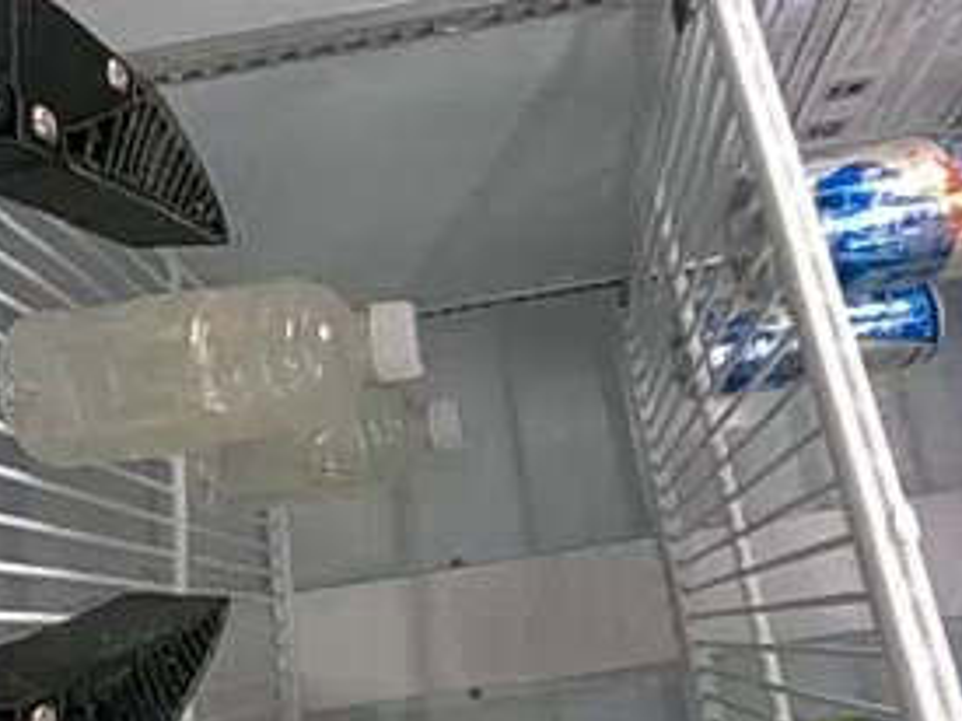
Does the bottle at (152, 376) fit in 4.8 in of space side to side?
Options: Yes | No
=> Yes
